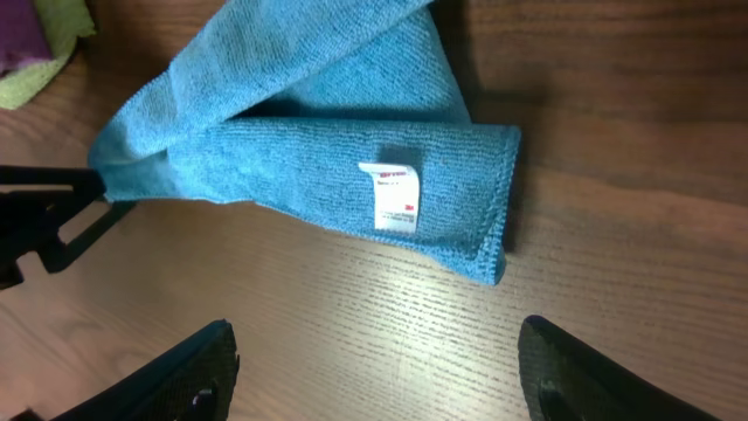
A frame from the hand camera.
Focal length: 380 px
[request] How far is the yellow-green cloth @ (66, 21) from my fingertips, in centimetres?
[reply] roughly 33.9 centimetres
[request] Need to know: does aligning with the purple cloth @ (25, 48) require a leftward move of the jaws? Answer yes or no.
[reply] yes
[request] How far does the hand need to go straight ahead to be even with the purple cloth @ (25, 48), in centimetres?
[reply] roughly 22.6 centimetres
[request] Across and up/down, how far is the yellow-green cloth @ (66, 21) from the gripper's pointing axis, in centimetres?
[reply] left: 22.7 centimetres; up: 8.2 centimetres
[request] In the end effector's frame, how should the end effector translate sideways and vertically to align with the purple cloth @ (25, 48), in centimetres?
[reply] left: 25.4 centimetres; up: 6.4 centimetres
